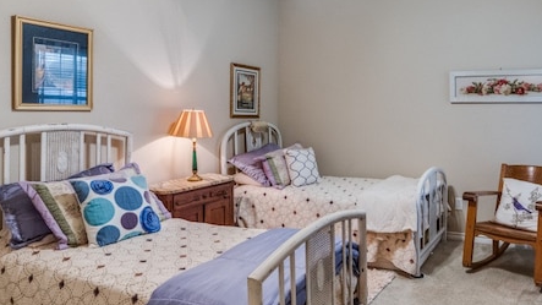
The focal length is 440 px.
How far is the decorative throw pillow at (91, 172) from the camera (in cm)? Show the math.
Opposite edges: (68, 177), (114, 169)
True size ≈ 29.9 cm
Size in pixels = √((114 − 68)² + (177 − 169)²) = 47 px
Depth = focal length × true size ÷ size in pixels = 440 × 29.9 ÷ 47 = 279.9 cm
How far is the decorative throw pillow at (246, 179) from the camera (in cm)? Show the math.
Opposite edges: (234, 182), (263, 185)
True size ≈ 26.4 cm
Size in pixels = √((263 − 234)² + (185 − 182)²) = 29 px
Depth = focal length × true size ÷ size in pixels = 440 × 26.4 ÷ 29 = 400.6 cm
